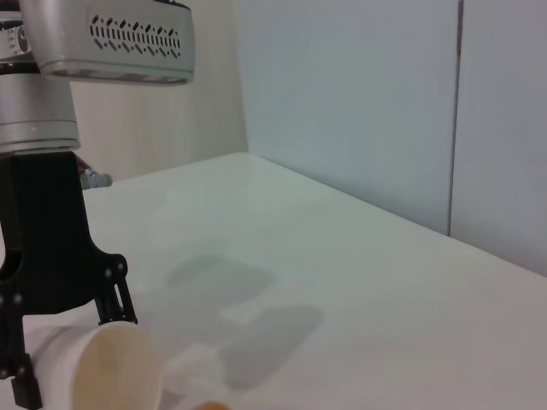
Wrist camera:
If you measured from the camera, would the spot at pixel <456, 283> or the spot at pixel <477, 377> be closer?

The spot at pixel <477, 377>.

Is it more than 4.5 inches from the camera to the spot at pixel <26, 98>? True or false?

True.

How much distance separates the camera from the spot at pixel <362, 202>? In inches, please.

~24.3 inches.

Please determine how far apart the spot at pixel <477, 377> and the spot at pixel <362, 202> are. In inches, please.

~11.8 inches.

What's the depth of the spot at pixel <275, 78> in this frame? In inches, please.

~28.0 inches.

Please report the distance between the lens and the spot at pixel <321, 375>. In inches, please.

~13.9 inches.

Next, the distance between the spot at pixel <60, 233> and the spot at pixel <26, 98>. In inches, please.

~2.7 inches.

